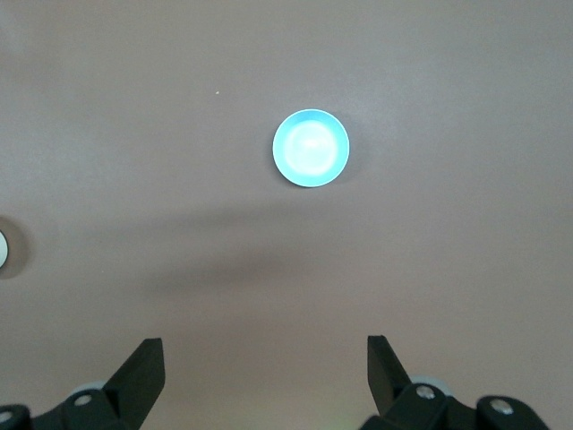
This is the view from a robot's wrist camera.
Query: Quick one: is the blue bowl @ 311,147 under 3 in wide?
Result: No
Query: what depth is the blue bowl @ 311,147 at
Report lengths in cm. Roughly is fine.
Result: 58
